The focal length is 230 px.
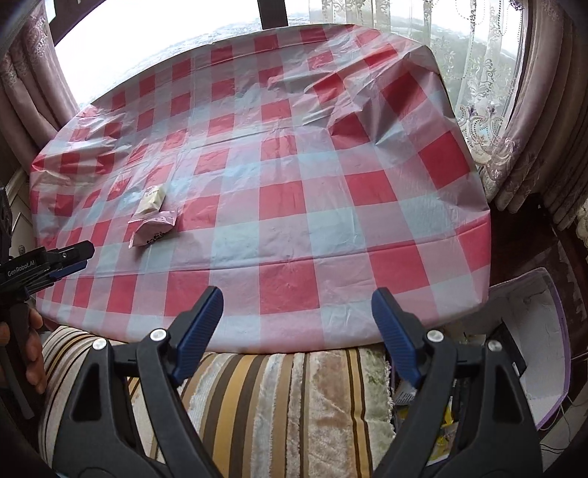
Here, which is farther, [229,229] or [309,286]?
[229,229]

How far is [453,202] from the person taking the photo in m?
0.225

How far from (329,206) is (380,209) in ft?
0.198

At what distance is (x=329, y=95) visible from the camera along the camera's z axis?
339mm

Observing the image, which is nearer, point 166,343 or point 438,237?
point 166,343

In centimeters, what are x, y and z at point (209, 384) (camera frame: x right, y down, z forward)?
(-6.1, 10.5, 13.3)

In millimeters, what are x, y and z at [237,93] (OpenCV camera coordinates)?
(-124, -308, 409)

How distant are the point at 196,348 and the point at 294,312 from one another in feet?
0.445

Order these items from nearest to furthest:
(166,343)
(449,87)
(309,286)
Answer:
1. (166,343)
2. (309,286)
3. (449,87)

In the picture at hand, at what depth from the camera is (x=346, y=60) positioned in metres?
0.314

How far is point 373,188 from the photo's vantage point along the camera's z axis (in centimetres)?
26.9

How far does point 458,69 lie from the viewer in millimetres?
489

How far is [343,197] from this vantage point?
266mm

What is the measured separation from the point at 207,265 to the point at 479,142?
1.236m

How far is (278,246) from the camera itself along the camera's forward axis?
9.58 inches

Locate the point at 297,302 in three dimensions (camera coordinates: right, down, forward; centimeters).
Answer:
(0.3, 5.9, 20.9)

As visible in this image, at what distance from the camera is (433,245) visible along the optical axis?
0.217 meters

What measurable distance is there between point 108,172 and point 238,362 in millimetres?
543

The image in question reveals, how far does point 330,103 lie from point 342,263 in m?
0.277

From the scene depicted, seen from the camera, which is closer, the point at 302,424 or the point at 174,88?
the point at 302,424

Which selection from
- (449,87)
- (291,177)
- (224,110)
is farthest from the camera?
(449,87)

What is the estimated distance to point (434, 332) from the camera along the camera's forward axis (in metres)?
0.070

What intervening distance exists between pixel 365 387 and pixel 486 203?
237mm
